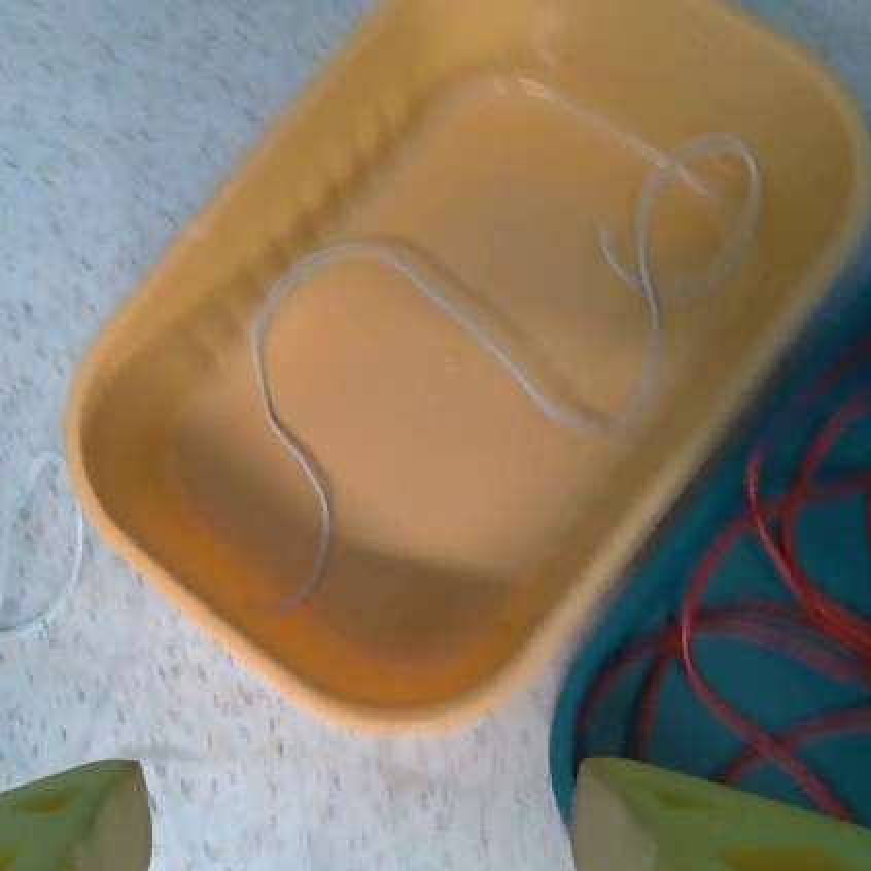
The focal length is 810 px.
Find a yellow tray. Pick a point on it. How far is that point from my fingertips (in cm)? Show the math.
Where the fingertips would meet: at (360, 801), depth ≈ 9.3 cm
Yellow tray: at (480, 134), depth ≈ 30.9 cm
Forward = object depth - fingertip depth = 30.9 - 9.3 = 21.6 cm
Right of the fingertips ≈ 4.9 cm
Down from the fingertips ≈ -17.6 cm
Straight-line distance = √(forward² + right² + down²) = √(21.6² + 4.9² + (-17.6)²) = 28.3 cm
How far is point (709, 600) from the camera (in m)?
0.272
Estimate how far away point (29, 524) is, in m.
0.309
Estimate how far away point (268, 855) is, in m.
0.280
